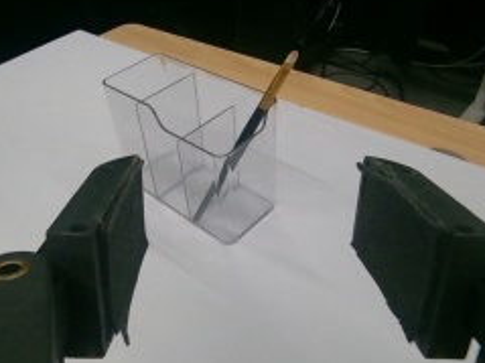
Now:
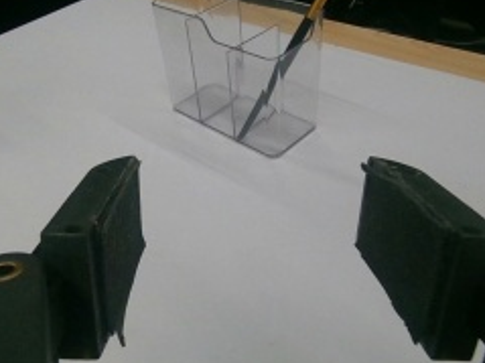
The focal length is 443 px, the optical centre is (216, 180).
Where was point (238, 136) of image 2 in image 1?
[194, 217]
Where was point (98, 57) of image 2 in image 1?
[58, 113]
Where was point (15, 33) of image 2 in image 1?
out of view
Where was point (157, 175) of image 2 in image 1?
hidden
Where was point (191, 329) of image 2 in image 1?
out of view
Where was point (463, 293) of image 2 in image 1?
on the gripper
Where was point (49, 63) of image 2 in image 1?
[8, 119]
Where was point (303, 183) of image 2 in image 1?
[257, 275]
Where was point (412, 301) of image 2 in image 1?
on the gripper
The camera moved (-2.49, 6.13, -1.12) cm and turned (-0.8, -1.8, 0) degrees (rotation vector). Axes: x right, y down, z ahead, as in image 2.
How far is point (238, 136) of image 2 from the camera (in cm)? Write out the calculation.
In image 1: (194, 217)
Lens distortion: small
With the camera's turn undone = (194, 217) rotated by (0.8, 1.8, 0) degrees = (208, 211)
Parallax in y = 211 − 136 = 75 px
Pixels from centre = 211 − 180 = 31 px
Depth = (focal length × move down − pixels from centre × move ahead) ÷ parallax = (443 × 6.13 − 31 × (-1.12)) ÷ 75 = (2715.59 − (-34.72)) ÷ 75 = 2750.31 ÷ 75 = 36.7 cm
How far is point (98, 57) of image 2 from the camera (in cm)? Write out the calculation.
In image 1: (58, 113)
Lens distortion: small
With the camera's turn undone = (58, 113) rotated by (0.8, 1.8, 0) degrees = (73, 107)
Parallax in y = 107 − 57 = 50 px
Pixels from centre = 107 − 180 = -73 px
Depth = (focal length × move down − pixels from centre × move ahead) ÷ parallax = (443 × 6.13 − (-73) × (-1.12)) ÷ 50 = (2715.59 − 81.76) ÷ 50 = 2633.83 ÷ 50 = 52.7 cm
